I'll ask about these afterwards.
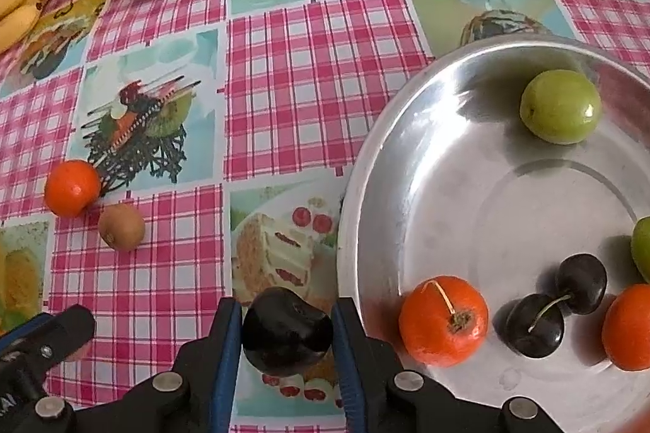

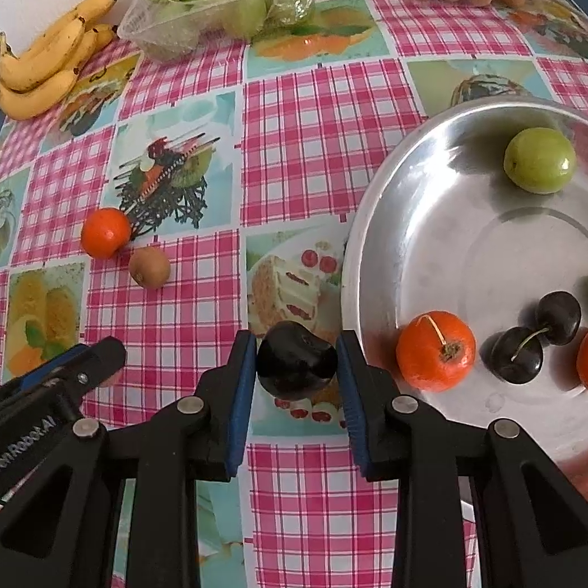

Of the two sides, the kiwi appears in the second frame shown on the left.
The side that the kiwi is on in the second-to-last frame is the left.
